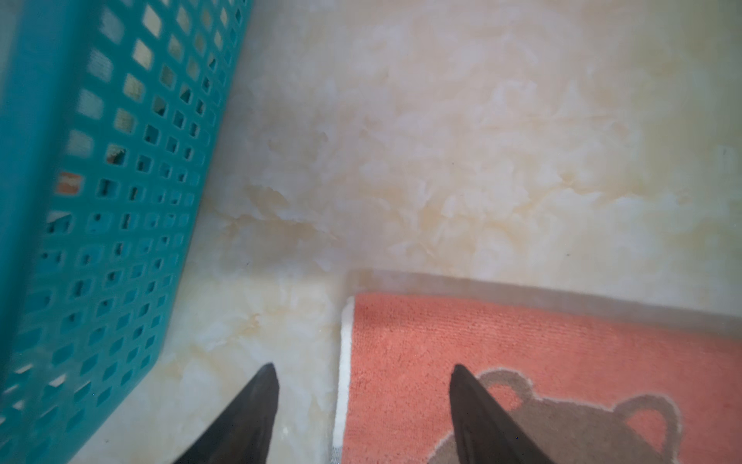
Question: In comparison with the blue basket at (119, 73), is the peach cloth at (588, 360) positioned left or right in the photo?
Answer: Right

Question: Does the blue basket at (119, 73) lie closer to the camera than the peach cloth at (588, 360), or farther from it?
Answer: Closer

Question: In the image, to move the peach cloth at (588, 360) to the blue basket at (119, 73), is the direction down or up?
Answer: Up

